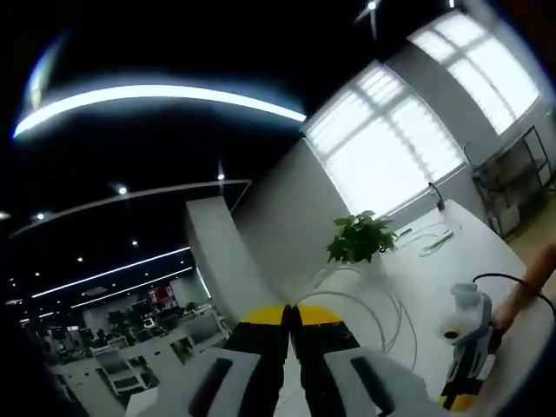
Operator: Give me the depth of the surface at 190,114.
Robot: Roughly 163 centimeters.
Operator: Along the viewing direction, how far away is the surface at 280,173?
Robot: Roughly 314 centimeters.
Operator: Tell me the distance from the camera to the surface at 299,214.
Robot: Roughly 302 centimeters.
